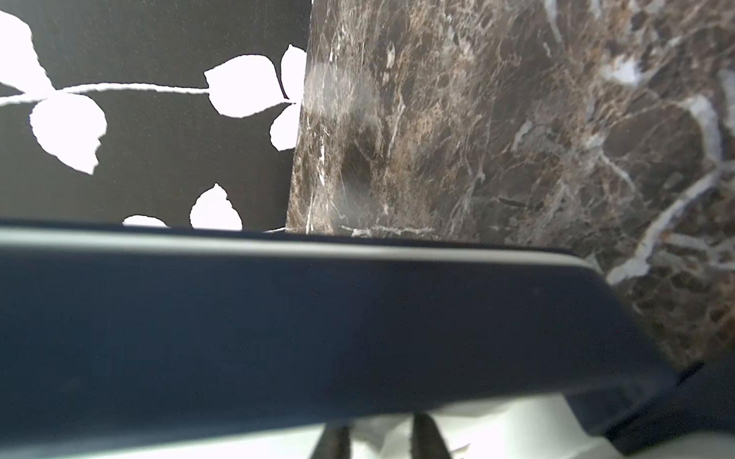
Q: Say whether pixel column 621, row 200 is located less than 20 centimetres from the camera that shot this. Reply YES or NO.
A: YES
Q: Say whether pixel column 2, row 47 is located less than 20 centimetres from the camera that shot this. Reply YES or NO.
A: NO
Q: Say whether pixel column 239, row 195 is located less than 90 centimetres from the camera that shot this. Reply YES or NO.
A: YES
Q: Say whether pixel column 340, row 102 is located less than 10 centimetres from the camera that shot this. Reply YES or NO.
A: NO
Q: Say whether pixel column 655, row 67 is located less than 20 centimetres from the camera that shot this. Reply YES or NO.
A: YES
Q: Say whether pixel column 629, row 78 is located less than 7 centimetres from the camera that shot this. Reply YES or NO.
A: NO
